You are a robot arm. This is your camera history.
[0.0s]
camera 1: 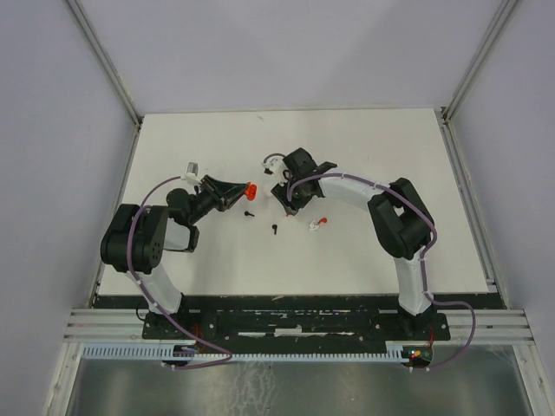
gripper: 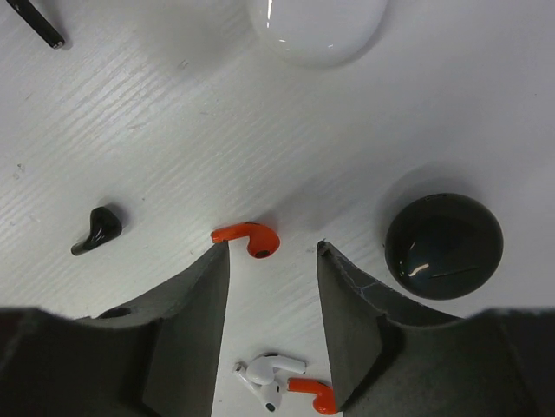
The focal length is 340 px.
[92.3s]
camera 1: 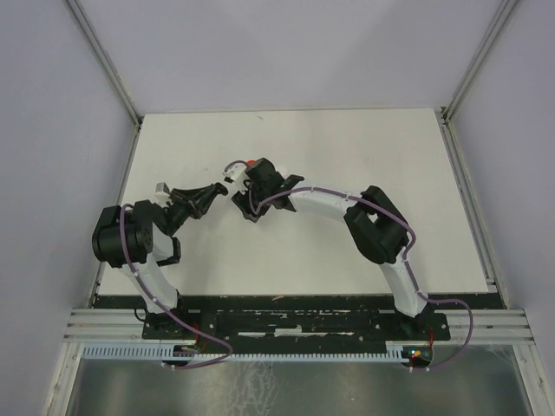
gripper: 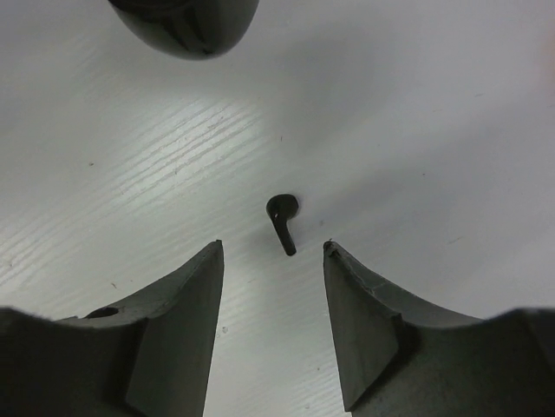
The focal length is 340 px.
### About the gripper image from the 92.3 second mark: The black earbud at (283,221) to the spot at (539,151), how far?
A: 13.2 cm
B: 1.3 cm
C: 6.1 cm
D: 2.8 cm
A

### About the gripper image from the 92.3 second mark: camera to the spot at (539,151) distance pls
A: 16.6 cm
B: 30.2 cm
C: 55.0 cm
A

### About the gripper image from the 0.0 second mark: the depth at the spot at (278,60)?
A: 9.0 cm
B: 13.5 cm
B

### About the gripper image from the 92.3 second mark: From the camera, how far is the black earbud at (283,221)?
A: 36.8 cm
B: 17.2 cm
B

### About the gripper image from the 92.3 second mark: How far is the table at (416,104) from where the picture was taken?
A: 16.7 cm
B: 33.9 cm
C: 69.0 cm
A

